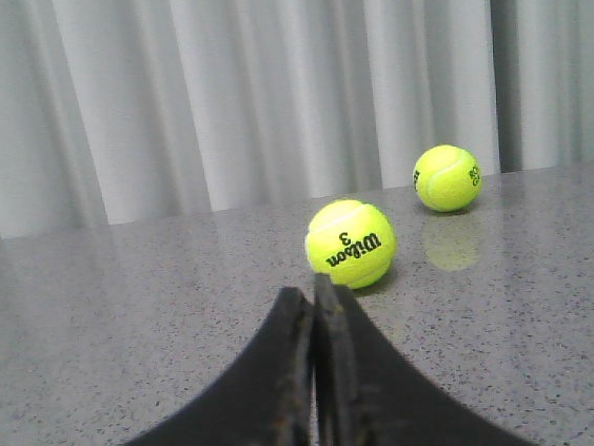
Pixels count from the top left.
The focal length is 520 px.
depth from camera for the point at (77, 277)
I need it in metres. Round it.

~0.53m

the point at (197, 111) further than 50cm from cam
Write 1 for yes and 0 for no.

1

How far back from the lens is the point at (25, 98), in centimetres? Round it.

~67cm

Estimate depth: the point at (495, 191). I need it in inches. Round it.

~23in

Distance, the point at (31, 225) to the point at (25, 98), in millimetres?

~167mm

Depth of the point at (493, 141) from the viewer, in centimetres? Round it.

~63cm

